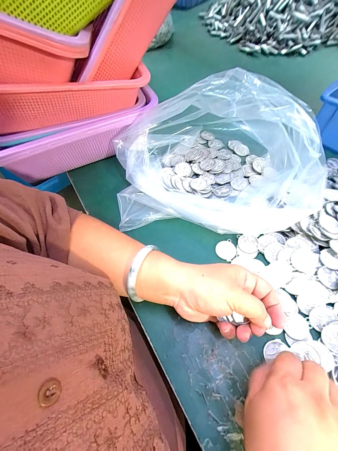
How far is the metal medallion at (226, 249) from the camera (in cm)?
30.0
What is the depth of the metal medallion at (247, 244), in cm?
30.1
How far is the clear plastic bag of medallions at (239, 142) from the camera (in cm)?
32.5
